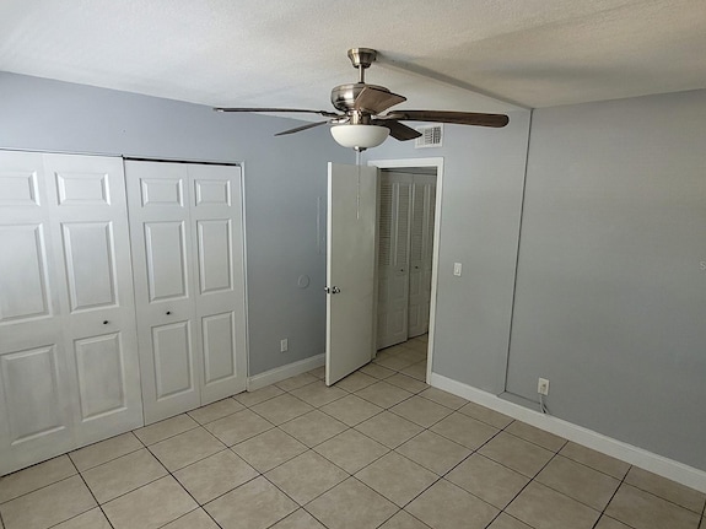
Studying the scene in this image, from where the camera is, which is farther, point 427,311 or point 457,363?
point 427,311

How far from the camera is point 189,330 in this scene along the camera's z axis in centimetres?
321

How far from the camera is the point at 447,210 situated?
352 cm

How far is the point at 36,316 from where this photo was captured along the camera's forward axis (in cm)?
251

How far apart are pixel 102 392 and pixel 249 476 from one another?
1209mm

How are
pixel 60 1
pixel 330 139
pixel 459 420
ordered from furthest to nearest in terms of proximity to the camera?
pixel 330 139 > pixel 459 420 > pixel 60 1

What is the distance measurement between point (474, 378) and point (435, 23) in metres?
2.86

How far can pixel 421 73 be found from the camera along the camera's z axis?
2104 millimetres

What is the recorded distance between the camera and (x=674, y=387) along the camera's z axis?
2526 millimetres

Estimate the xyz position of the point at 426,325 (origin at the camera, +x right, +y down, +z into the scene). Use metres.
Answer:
(0.96, 0.80, 5.32)

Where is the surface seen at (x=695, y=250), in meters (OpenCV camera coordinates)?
(2.00, -0.08, 2.38)

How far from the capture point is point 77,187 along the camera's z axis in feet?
8.37

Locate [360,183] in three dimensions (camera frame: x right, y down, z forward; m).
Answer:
(0.07, -0.74, 3.75)

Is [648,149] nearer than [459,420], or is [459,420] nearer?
[648,149]

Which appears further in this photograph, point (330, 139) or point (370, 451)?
point (330, 139)

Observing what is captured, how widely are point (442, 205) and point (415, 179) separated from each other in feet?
4.10

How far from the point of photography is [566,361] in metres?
2.97

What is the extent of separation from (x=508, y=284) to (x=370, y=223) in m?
1.39

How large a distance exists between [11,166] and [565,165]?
11.3 ft

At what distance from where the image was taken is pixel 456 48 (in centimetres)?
175

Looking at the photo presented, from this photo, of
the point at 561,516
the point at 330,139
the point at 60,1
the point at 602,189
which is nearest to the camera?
the point at 60,1

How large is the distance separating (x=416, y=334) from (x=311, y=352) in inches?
64.4

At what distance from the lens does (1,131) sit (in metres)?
2.26
